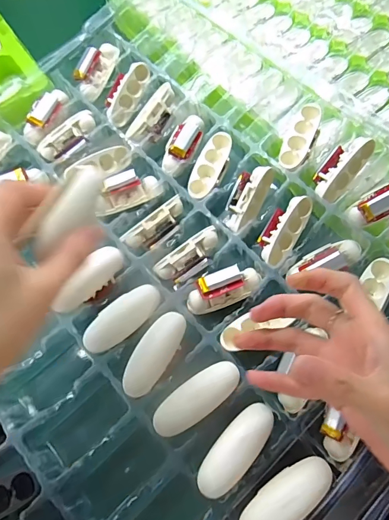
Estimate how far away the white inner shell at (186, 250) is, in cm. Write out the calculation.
Endpoints: (157, 276), (217, 234)
Physical size ≈ 6.2 cm
Size in the image = √((217 - 157)² + (276 - 234)²) = 73 px
Focal length ≈ 370 px
Distance from the camera = focal length × physical size / size in the image = 370 × 6.2 / 73 = 31.4 cm
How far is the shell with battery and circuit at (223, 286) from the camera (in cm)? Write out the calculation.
Endpoints: (186, 302), (260, 275)
Physical size ≈ 6.3 cm
Size in the image = √((260 - 186)² + (302 - 275)²) = 79 px
Distance from the camera = focal length × physical size / size in the image = 370 × 6.3 / 79 = 29.5 cm
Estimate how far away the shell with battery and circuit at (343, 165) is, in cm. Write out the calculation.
Endpoints: (364, 137), (319, 197)
Physical size ≈ 6.3 cm
Size in the image = √((364 - 319)² + (197 - 137)²) = 75 px
Distance from the camera = focal length × physical size / size in the image = 370 × 6.3 / 75 = 31.1 cm
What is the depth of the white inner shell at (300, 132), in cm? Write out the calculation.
Endpoints: (316, 104), (284, 169)
Physical size ≈ 6.3 cm
Size in the image = √((316 - 284)² + (169 - 104)²) = 72 px
Distance from the camera = focal length × physical size / size in the image = 370 × 6.3 / 72 = 32.4 cm
